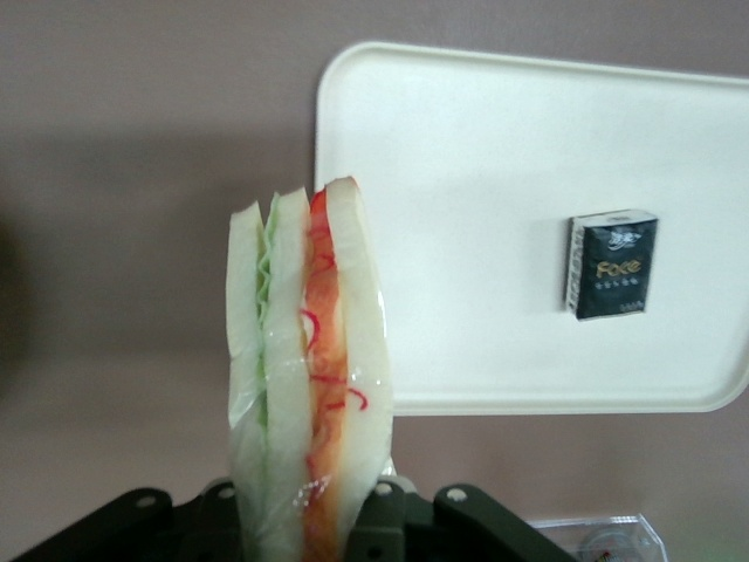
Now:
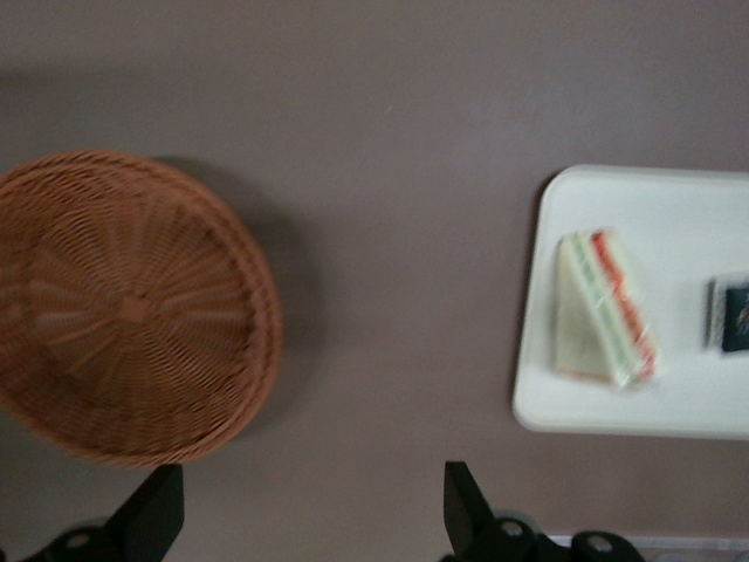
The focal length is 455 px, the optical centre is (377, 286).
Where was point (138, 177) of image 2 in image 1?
out of view
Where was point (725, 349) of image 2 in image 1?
[582, 309]
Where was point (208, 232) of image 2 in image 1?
out of view
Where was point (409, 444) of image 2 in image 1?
[183, 433]
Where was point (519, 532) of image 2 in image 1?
on the gripper
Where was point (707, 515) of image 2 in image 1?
[558, 494]
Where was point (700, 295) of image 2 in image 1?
[556, 241]
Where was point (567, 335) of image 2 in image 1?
hidden
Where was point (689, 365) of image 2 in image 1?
[542, 329]
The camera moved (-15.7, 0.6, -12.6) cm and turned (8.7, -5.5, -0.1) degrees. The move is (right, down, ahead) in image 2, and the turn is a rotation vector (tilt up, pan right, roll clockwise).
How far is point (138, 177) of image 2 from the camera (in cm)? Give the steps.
Same point in image 1: out of view, so can't triangulate
Estimated depth ≈ 36.7 cm
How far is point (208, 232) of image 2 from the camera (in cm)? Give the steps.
Same point in image 1: out of view, so can't triangulate
Estimated depth ≈ 41.1 cm
